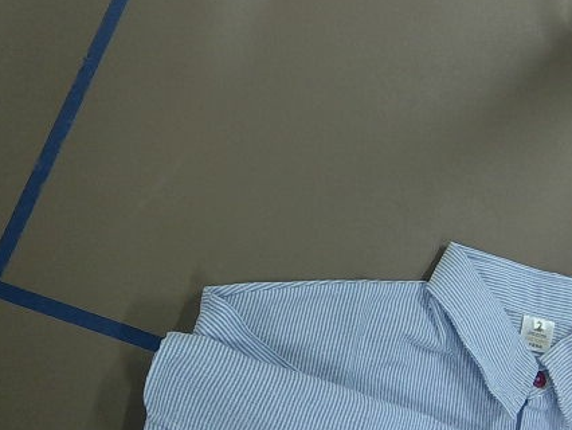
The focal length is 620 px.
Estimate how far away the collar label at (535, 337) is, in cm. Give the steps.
Real size ~ 2.5 cm
Edge pixels: (533, 351), (539, 318)
Size in pixels = sqrt((539 - 533)**2 + (351 - 318)**2) = 34 px
Depth = focal length * real size / size in pixels = 620 * 2.5 / 34 = 45.6 cm
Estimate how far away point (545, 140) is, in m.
0.496
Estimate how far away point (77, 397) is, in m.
0.377
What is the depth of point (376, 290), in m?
0.433
